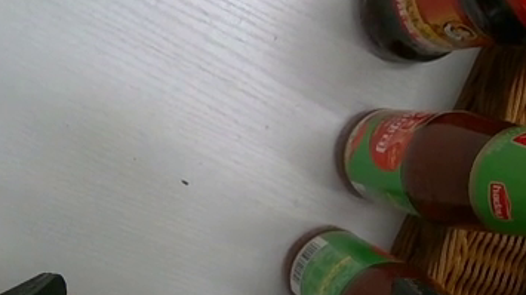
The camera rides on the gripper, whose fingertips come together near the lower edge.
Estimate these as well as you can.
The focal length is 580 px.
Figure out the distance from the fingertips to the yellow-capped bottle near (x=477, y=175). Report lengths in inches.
4.7

